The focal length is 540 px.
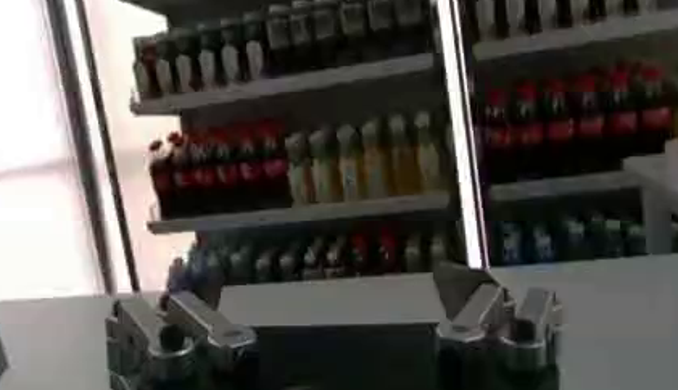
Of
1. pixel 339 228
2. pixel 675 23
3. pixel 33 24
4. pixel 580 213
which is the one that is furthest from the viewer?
pixel 33 24

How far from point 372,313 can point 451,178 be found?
31.41 inches

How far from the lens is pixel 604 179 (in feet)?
4.20

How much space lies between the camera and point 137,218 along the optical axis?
7.596 feet

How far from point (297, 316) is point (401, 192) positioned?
85.9cm

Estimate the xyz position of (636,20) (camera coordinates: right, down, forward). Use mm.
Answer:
(695, -408, 1247)

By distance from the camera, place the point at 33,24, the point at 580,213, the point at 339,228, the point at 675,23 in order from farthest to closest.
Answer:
the point at 33,24
the point at 339,228
the point at 580,213
the point at 675,23

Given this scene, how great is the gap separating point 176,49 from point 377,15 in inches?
23.55

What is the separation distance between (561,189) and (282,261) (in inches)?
30.05

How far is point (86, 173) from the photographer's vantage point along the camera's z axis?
230.7cm

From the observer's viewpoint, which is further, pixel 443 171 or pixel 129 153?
pixel 129 153

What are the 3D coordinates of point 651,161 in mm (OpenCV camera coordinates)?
(633, -68, 1101)

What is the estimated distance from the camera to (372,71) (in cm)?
139.3

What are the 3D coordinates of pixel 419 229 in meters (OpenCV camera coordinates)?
(0.237, 0.101, 1.605)

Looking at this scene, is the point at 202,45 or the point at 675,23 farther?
the point at 202,45

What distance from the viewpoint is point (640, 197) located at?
1.46 metres

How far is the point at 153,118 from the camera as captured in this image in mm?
2196

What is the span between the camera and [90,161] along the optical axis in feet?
7.55

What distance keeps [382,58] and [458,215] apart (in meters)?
0.47

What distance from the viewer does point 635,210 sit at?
142.3 centimetres

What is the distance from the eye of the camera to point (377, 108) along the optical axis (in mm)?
1752

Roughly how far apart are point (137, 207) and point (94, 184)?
0.740 ft
